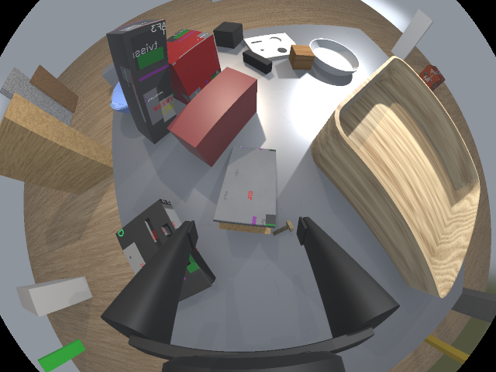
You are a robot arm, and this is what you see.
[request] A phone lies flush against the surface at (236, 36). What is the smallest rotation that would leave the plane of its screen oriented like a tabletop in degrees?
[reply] 90 degrees.
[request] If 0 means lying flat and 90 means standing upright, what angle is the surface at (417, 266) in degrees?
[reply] 90 degrees.
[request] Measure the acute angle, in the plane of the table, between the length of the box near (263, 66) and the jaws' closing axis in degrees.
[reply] 47 degrees.
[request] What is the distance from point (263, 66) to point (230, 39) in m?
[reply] 0.107 m.
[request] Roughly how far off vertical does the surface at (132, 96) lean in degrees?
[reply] 20 degrees.
